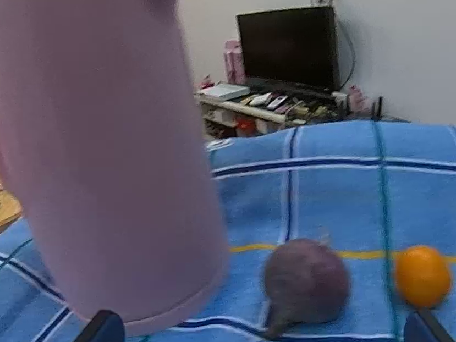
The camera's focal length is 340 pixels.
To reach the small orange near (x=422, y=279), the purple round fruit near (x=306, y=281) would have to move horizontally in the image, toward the right.
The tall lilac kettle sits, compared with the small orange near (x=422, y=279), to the left in the photo.
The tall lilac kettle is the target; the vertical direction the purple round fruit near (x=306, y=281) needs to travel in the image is up.
